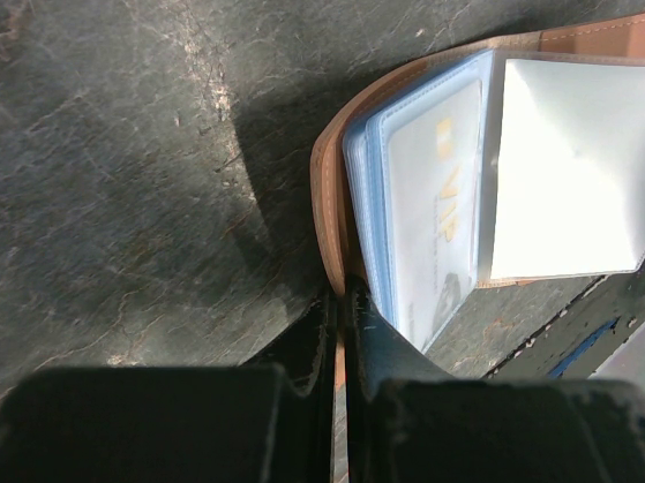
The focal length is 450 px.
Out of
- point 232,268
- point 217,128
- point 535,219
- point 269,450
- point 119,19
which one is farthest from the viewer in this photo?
point 535,219

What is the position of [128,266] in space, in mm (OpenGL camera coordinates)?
(-47, -6, -112)

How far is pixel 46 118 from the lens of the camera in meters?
0.09

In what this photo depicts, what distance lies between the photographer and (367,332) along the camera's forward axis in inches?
3.83

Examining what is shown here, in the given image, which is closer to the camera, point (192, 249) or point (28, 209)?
point (28, 209)

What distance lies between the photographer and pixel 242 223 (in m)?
0.12

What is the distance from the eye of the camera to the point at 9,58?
0.08 m

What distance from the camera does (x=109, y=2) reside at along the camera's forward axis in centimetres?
8.6

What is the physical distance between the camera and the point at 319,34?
11.1 centimetres

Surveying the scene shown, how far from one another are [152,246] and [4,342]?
0.04 m

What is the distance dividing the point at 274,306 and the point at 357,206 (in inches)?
1.90

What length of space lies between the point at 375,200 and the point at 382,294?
31mm

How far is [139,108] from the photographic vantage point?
0.320ft

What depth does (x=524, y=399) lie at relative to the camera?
0.03 metres

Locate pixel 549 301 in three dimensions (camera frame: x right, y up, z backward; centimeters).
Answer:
(13.4, -3.5, -26.0)

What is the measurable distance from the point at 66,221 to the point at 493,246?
0.468 feet

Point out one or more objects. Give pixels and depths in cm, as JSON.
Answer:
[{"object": "sleeved card", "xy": [433, 211], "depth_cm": 14.0}]

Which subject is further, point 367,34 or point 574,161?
point 574,161
